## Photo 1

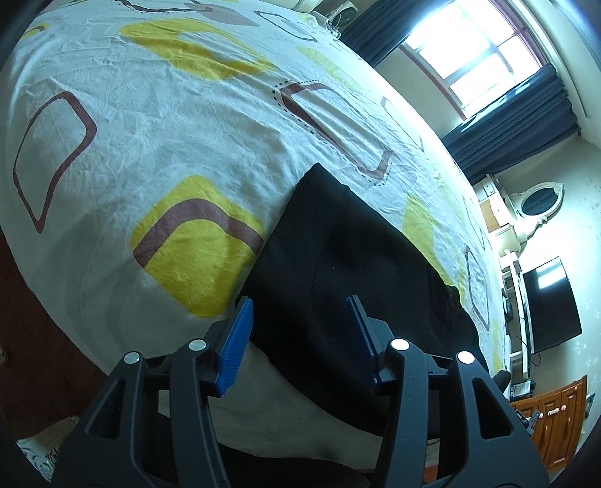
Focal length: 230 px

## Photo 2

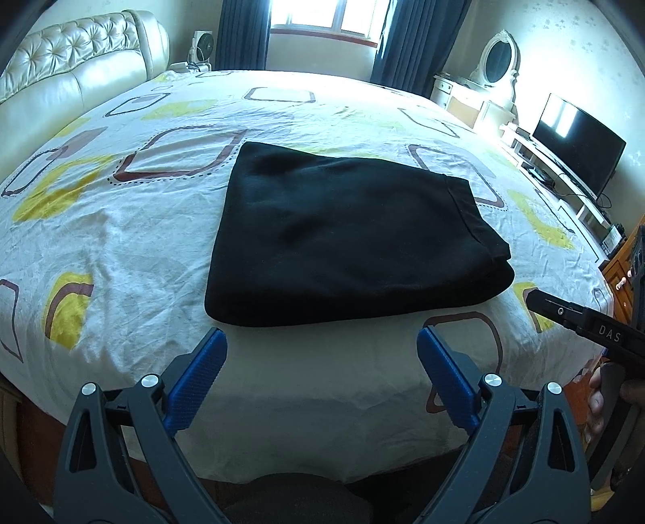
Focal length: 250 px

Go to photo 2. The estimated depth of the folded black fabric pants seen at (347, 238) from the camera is 196 mm.
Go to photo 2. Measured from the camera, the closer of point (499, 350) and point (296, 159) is point (499, 350).
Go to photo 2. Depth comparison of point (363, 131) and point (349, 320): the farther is point (363, 131).
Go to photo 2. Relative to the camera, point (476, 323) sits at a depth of 212 mm.
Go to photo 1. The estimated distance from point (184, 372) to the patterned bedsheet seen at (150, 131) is 169 mm.
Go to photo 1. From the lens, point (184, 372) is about 57 mm away.
